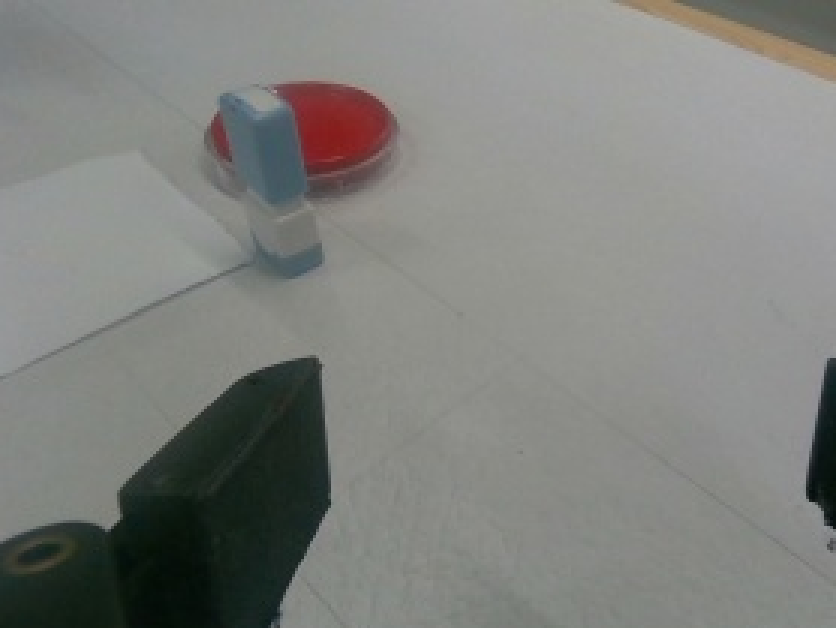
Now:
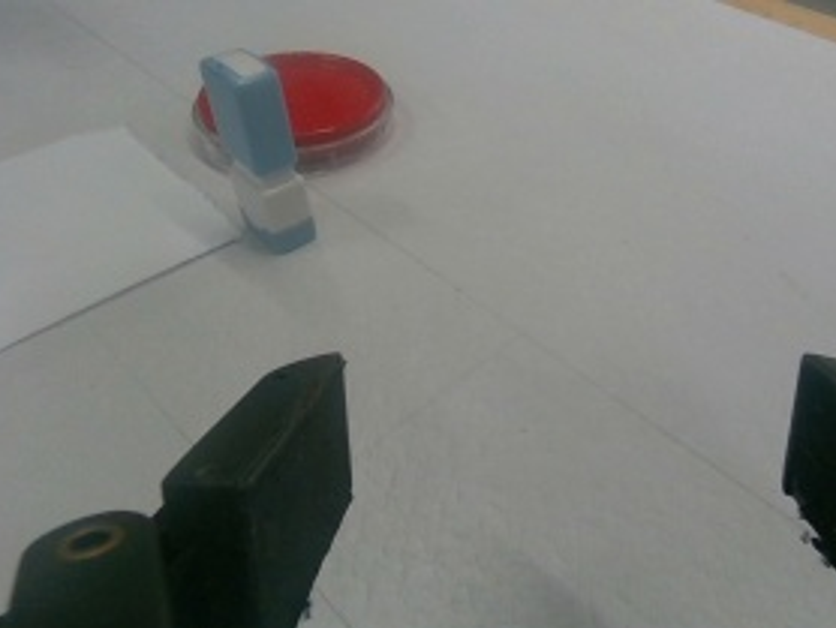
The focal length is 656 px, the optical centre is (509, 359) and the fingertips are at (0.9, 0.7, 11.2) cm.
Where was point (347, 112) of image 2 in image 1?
[354, 141]
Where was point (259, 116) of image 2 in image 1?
[274, 149]
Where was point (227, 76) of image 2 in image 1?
[244, 111]
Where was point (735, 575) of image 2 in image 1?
[721, 592]
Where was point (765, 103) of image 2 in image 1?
[754, 137]
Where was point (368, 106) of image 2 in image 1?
[374, 136]
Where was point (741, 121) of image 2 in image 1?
[731, 155]
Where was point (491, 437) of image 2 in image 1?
[490, 458]
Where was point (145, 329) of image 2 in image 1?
[159, 349]
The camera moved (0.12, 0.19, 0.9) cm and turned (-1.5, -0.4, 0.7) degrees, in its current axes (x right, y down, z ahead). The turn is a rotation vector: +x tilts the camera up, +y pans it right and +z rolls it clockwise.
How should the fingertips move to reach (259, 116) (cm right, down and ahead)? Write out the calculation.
Match in image 1: (274, 149)
Lens distortion: small
With the camera's turn undone = (274, 149) rotated by (1.5, 0.4, -0.7) degrees = (274, 133)
Disparity in y = 133 − 116 = 17 px
Pixels from centre = 133 − 359 = -226 px
Depth = (focal length × move down − pixels from centre × move ahead) ÷ disparity = (656 × 0.19 − (-226) × 0.9) ÷ 17 = (124.64 − (-203.4)) ÷ 17 = 328.04 ÷ 17 = 19.3 cm
Right of the camera = (x − centre x) × depth ÷ focal length = (259 − 509) × 19.3 ÷ 656 = -7.4 cm
Down from the camera = (y − centre y) × depth ÷ focal length = (116 − 359) × 19.3 ÷ 656 = -7.1 cm
Offset = (right, down, depth) − fingertips = (-7.4, -7.1, 19.3) − (0.9, 0.7, 11.2) = (-8.3, -7.8, 8.1) cm
Between the fingers? no
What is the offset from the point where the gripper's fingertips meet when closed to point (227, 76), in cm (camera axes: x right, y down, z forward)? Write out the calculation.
Match in image 1: (244, 111)
Lens distortion: small
With the camera's turn undone = (244, 111) rotated by (1.5, 0.4, -0.7) degrees = (243, 95)
Disparity in y = 95 − 76 = 19 px
Pixels from centre = 95 − 359 = -264 px
Depth = (focal length × move down − pixels from centre × move ahead) ÷ disparity = (656 × 0.19 − (-264) × 0.9) ÷ 19 = (124.64 − (-237.6)) ÷ 19 = 362.24 ÷ 19 = 19.1 cm
Right of the camera = (x − centre x) × depth ÷ focal length = (227 − 509) × 19.1 ÷ 656 = -8.2 cm
Down from the camera = (y − centre y) × depth ÷ focal length = (76 − 359) × 19.1 ÷ 656 = -8.2 cm
Offset = (right, down, depth) − fingertips = (-8.2, -8.2, 19.1) − (0.9, 0.7, 11.2) = (-9.1, -8.9, 7.9) cm
Between the fingers? no
